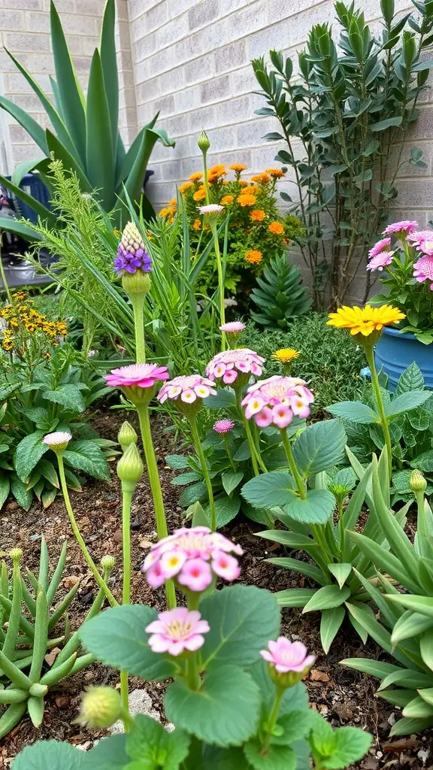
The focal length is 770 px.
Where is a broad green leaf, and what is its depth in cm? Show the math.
Location: (99, 137)
Edge pixels: (95, 51), (105, 210)
Span in pixels = √((105 − 95)² + (210 − 51)²) = 159 px
Real span ≈ 46.7 cm
Distance from the camera = focal length × real span / span in pixels = 770 × 46.7 / 159 = 226.2 cm
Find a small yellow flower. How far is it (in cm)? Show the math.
Location: (364, 319)
Edge pixels: (327, 322), (405, 316)
Span in pixels = √((405 − 327)² + (322 − 316)²) = 78 px
Real span ≈ 9.0 cm
Distance from the camera = focal length × real span / span in pixels = 770 × 9.0 / 78 = 88.8 cm
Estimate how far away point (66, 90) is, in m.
2.33
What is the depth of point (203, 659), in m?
0.63
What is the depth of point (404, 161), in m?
1.62
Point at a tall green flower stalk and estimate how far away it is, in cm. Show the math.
Location: (128, 488)
Edge pixels: (124, 425), (126, 731)
Span in pixels = √((126 − 124)² + (731 − 425)²) = 306 px
Real span ≈ 28.6 cm
Distance from the camera = focal length × real span / span in pixels = 770 × 28.6 / 306 = 72.0 cm
